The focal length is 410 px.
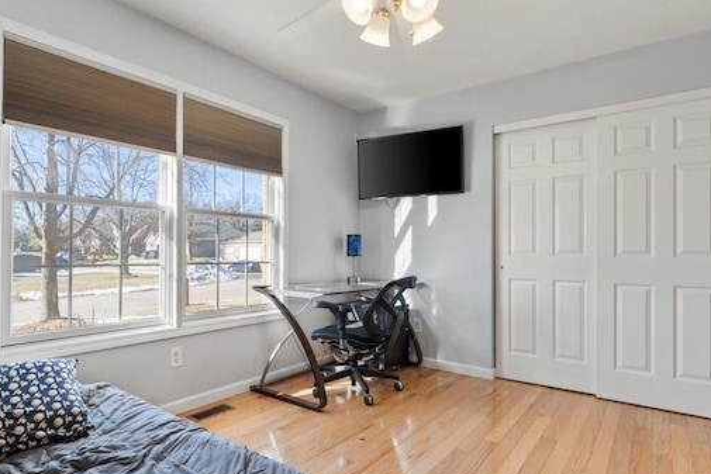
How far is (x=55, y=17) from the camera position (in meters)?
2.13

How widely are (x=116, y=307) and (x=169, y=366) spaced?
1.64 ft

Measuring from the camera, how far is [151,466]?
1.24 metres

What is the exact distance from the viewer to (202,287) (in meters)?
2.88

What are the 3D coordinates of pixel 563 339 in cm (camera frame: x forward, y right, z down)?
(320, 162, 81)

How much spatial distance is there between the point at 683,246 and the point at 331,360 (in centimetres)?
282

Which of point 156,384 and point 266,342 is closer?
point 156,384

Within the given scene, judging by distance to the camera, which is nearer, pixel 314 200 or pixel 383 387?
pixel 383 387

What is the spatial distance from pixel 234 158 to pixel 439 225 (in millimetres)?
1876

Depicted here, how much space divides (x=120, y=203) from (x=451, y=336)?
2796 mm

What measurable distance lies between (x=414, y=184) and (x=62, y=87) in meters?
2.66

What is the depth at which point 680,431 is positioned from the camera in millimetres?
2452

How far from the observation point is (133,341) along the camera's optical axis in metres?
2.38

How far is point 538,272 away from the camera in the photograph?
3316 mm

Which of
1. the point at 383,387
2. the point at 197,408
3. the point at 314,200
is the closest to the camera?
the point at 197,408

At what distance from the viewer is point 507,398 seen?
2978 mm

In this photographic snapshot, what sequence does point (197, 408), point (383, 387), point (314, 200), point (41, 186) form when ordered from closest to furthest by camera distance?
point (41, 186)
point (197, 408)
point (383, 387)
point (314, 200)

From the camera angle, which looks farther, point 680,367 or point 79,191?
point 680,367

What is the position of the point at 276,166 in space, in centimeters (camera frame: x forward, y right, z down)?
(338, -65, -57)

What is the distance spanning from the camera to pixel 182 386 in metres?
2.63

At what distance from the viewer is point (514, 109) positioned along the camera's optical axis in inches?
135

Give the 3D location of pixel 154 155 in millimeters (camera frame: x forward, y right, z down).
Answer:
(2632, -1303, -523)

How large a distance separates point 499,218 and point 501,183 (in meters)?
0.30
